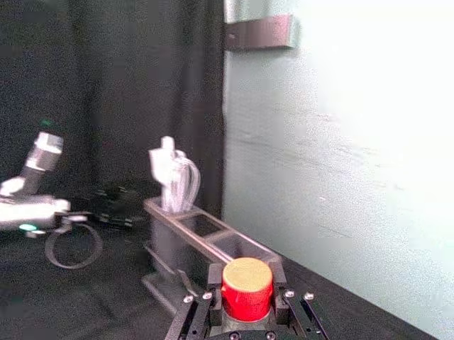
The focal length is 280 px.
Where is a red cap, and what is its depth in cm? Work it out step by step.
Location: (246, 276)
Edge pixels: (222, 289), (272, 289)
Size in the image = 272 - 222 = 50 px
Real size: about 2.4 cm
Distance from the camera = focal length * real size / size in the image = 280 * 2.4 / 50 = 13.4 cm
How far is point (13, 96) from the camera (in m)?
0.728
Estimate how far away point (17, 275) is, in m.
0.496
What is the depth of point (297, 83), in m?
0.843
